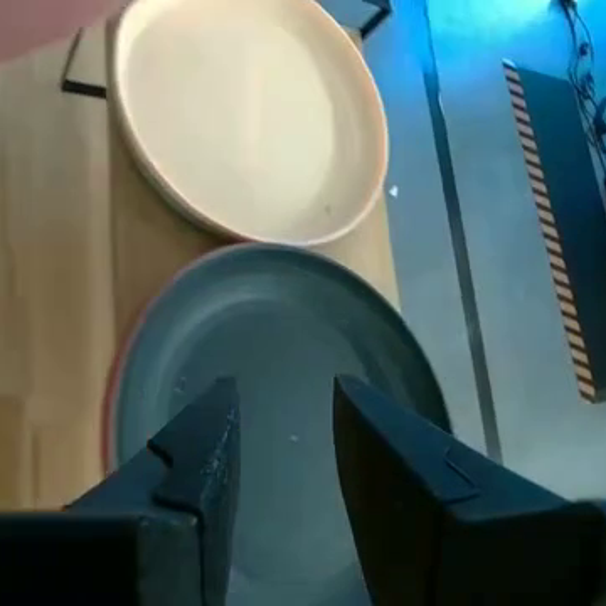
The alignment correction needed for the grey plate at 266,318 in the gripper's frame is 0.2 inches to the right and 2.1 inches down.
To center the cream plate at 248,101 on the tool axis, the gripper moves 0.2 inches to the left and 2.1 inches up.
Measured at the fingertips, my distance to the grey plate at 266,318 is 7.0 inches.
